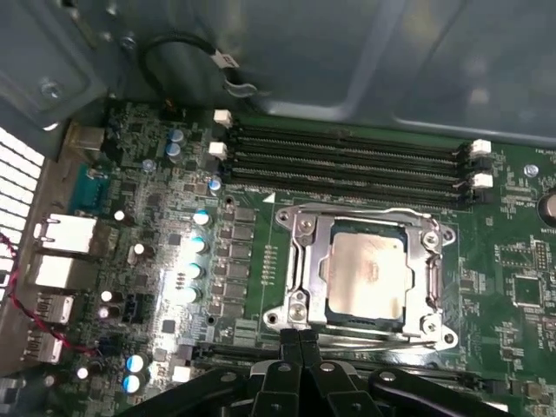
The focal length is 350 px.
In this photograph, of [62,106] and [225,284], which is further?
[225,284]

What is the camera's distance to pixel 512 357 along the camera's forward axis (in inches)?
7.11

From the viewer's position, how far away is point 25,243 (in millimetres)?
154

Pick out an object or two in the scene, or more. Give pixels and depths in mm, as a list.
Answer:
- cpu (365, 274): 181 mm
- case wall (347, 52): 159 mm

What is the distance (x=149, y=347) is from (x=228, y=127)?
125 mm

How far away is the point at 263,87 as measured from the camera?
0.195 metres

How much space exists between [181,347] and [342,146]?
0.458ft

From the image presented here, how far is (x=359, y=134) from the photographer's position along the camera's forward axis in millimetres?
209

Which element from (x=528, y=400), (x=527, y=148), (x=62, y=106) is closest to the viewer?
(x=62, y=106)

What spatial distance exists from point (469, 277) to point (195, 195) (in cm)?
16.1

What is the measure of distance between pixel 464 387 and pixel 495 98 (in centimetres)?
14.8

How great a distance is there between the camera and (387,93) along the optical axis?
18.2cm

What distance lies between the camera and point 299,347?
13.5 cm

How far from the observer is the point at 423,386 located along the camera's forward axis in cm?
10.2

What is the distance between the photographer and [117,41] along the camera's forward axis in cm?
15.8

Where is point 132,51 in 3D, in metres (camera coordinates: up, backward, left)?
(0.078, -0.165, 0.069)

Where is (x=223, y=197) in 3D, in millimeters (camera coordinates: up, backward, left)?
(8, -198, 30)

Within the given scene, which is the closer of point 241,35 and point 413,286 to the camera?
point 241,35
